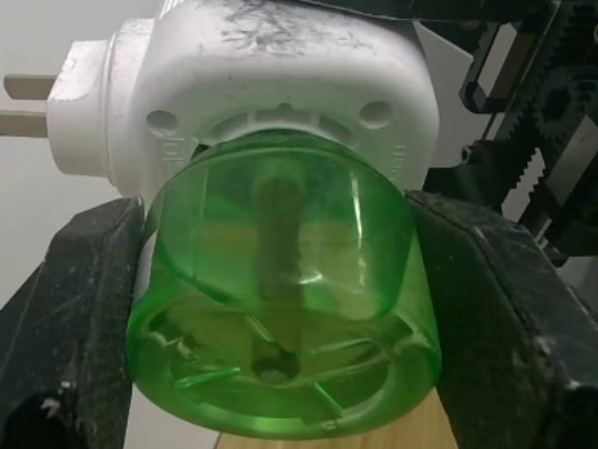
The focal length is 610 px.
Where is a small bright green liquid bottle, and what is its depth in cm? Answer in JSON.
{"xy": [283, 325], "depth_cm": 7.2}
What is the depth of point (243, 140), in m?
0.088
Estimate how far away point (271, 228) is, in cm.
7.6
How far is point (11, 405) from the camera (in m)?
0.058
